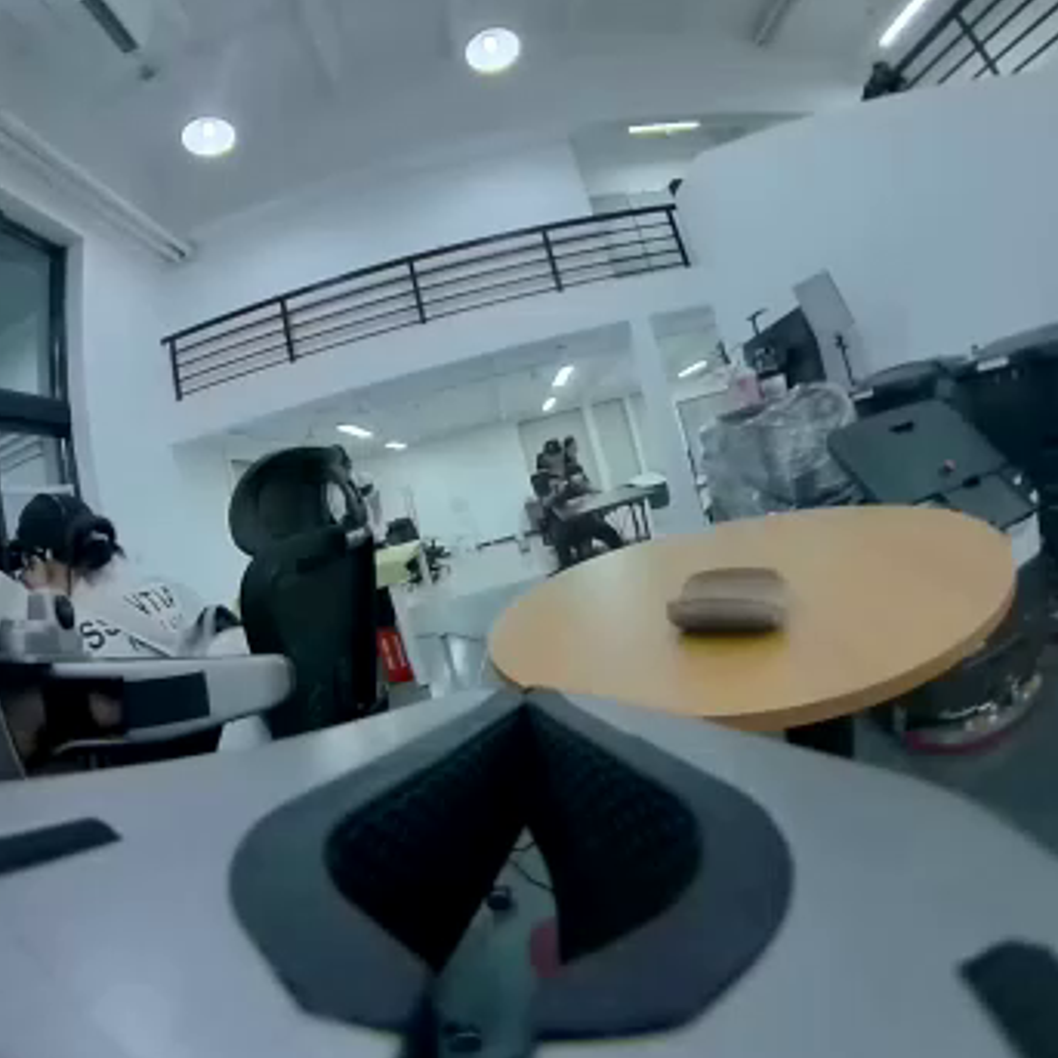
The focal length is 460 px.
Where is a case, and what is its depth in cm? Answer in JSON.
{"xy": [732, 599], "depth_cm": 59.6}
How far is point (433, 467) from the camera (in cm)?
735.8
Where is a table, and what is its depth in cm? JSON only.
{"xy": [905, 593], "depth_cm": 53.4}
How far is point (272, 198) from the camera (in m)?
4.743
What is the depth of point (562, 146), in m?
5.002
